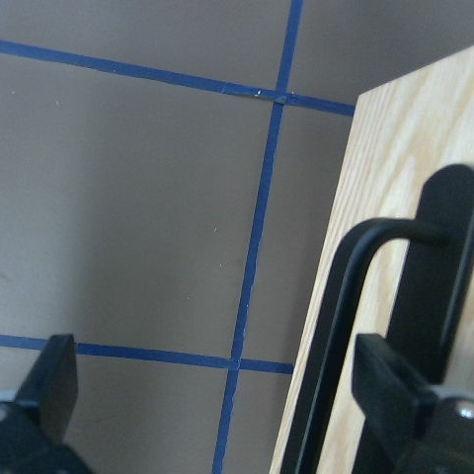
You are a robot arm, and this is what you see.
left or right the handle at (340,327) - Right
